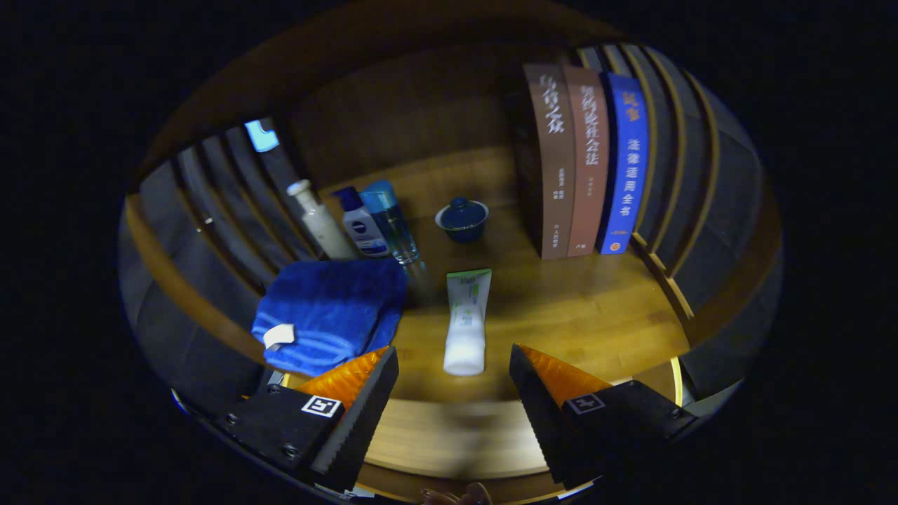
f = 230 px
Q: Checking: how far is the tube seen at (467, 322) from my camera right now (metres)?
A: The tube seen at (467, 322) sits about 0.205 m away.
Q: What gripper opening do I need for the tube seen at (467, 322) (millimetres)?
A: It measures about 33 mm.
